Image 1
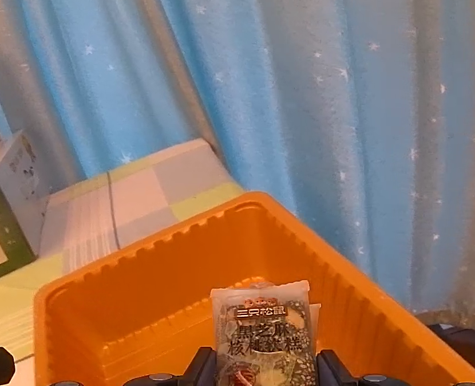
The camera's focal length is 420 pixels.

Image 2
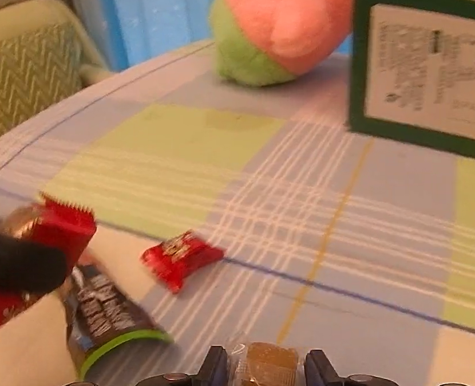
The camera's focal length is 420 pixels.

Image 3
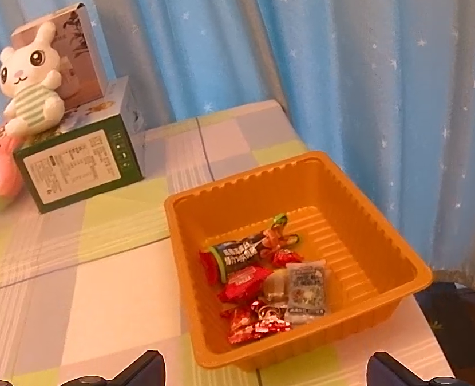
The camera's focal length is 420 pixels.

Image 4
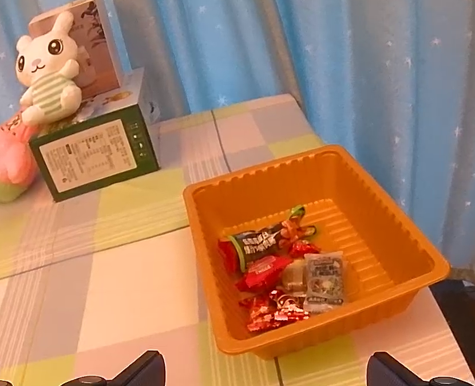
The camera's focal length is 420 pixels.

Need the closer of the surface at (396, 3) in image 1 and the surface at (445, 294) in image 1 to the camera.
surface at (396, 3) in image 1
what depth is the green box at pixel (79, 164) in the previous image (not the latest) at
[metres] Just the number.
0.698
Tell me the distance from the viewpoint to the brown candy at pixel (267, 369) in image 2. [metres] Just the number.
0.132
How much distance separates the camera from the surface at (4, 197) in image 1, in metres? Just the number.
0.475
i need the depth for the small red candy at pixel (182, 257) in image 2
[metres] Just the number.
0.220
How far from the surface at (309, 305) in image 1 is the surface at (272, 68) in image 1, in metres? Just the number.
0.677
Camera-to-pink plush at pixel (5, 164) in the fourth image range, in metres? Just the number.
0.734
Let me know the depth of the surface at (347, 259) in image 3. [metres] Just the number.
0.476
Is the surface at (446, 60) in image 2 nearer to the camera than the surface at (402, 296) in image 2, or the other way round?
surface at (402, 296) in image 2
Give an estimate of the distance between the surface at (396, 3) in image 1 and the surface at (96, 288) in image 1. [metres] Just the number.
0.688
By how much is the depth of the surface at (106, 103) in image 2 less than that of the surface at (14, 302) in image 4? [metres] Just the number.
0.078
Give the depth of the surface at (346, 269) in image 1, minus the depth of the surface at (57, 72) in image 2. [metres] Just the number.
-0.823
